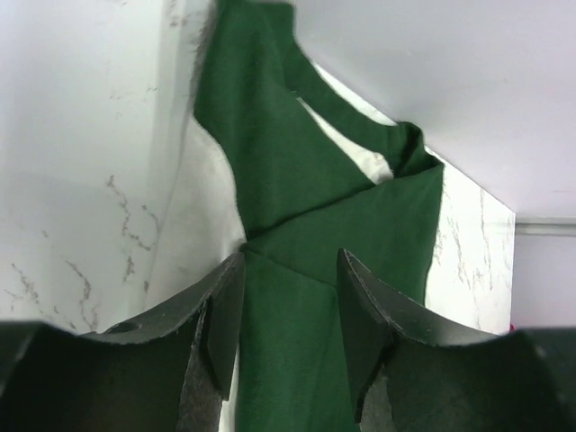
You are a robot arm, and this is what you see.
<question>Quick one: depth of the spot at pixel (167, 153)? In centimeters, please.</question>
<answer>14.8</answer>
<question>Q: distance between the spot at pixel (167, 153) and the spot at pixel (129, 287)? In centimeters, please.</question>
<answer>5.6</answer>
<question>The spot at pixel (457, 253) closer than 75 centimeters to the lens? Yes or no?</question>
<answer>yes</answer>
